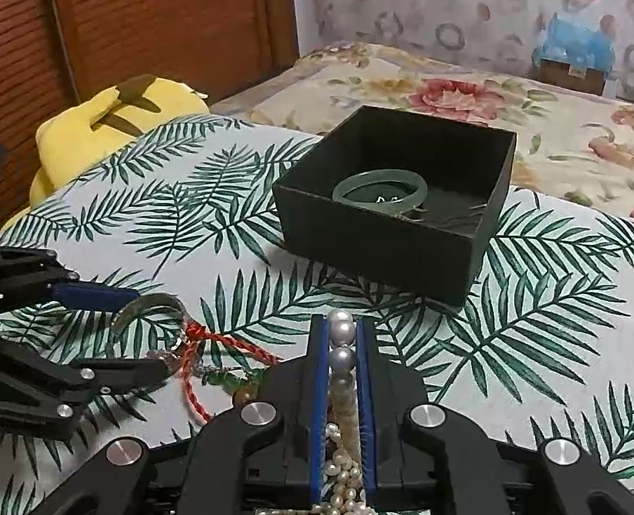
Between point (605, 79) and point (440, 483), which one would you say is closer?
point (440, 483)

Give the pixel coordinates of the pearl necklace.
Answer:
(340,480)

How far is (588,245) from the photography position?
26.3 centimetres

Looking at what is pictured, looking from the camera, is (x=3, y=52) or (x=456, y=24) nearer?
(x=3, y=52)

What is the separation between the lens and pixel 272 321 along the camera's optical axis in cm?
25.8

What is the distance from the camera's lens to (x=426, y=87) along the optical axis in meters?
1.19

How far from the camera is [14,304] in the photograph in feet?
0.69

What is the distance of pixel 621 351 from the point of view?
20.1 cm

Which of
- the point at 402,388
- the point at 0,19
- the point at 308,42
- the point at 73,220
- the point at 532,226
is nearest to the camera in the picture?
the point at 402,388

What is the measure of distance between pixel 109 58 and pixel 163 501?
1.06 m

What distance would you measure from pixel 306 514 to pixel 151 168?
367 millimetres

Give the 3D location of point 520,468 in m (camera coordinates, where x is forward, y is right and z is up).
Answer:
(0.071, 0.039, -0.042)

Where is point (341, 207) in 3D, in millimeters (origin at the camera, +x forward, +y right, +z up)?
(241, 14, 28)

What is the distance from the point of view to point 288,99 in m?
1.11

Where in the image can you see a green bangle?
(380, 191)

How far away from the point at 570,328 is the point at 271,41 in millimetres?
1410

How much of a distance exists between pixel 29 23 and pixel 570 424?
3.544 ft

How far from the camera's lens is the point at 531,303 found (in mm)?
240

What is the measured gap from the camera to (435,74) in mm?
1263
